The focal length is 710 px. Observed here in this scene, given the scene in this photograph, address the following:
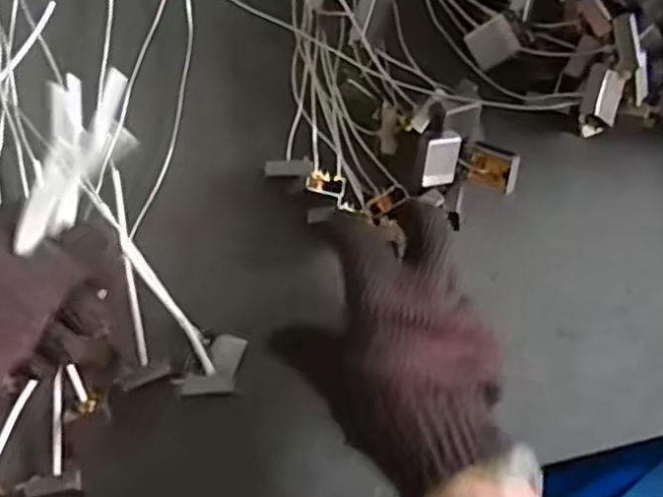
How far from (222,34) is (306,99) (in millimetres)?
86

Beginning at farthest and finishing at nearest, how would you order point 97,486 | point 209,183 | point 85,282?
1. point 209,183
2. point 97,486
3. point 85,282

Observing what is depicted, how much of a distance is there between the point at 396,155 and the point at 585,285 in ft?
0.509

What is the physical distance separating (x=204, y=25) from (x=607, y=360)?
1.194ft

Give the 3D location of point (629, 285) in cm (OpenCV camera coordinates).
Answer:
(20.0, 2.5, 48.9)

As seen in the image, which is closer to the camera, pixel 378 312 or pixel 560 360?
pixel 378 312

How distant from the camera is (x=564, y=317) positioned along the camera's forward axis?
0.483 metres

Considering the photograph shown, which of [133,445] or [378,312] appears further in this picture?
[133,445]

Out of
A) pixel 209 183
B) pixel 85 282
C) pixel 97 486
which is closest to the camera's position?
pixel 85 282

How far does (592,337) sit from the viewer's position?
48.0cm

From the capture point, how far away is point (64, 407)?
1.429 ft

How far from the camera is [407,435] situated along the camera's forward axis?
1.154 ft

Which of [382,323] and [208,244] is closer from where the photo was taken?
[382,323]

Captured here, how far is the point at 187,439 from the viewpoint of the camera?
449 millimetres

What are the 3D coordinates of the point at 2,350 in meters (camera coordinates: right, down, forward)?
(-0.143, 0.045, 0.304)

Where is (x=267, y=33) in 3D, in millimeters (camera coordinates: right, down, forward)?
(-47, -155, 506)

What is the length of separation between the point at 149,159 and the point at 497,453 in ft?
0.984

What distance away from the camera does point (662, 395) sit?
471mm

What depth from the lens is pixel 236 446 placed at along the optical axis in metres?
0.452

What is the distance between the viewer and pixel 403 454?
13.85 inches

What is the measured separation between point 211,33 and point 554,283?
299 millimetres

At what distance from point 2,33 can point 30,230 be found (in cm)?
24.4

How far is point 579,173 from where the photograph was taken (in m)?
0.508
